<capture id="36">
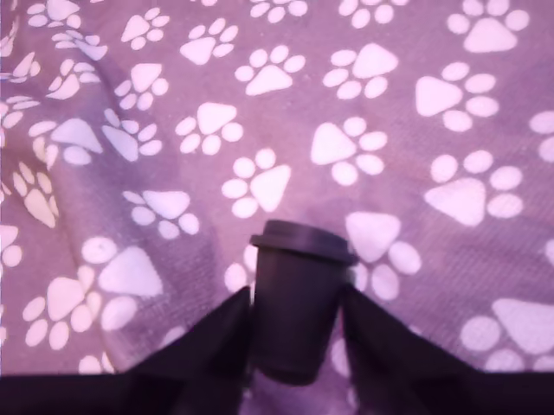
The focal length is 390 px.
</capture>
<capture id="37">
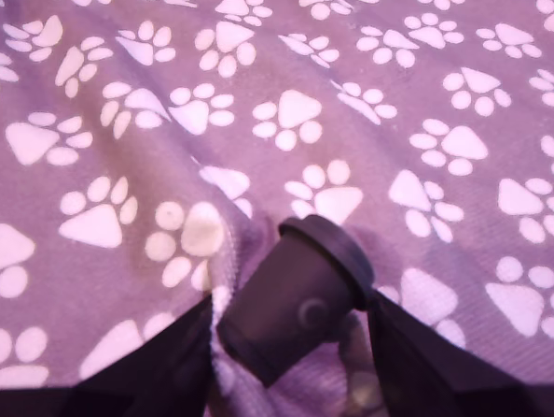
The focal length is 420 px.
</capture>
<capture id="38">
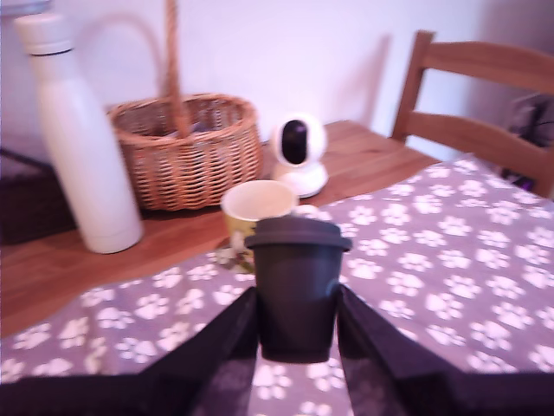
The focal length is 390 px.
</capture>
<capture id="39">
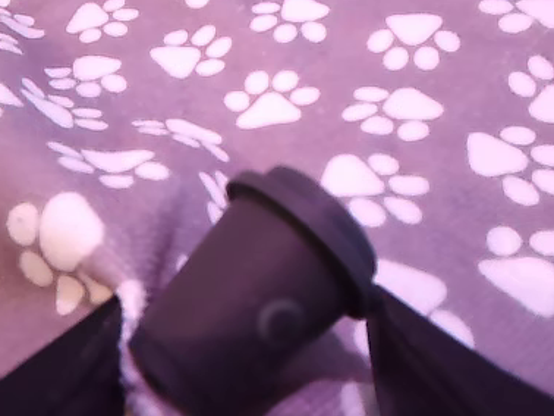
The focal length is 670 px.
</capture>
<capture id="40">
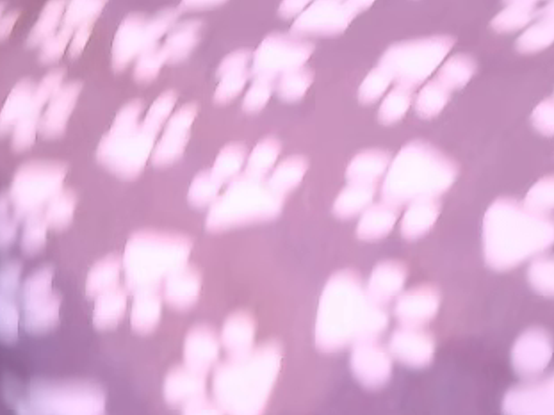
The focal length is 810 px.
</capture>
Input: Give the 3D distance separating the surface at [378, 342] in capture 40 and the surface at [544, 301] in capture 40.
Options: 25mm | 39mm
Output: 39mm
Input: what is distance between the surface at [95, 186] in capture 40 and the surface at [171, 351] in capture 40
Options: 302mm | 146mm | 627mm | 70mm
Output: 70mm
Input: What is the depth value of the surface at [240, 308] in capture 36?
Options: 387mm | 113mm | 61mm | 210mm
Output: 113mm
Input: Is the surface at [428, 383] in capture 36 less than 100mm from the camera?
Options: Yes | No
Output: Yes
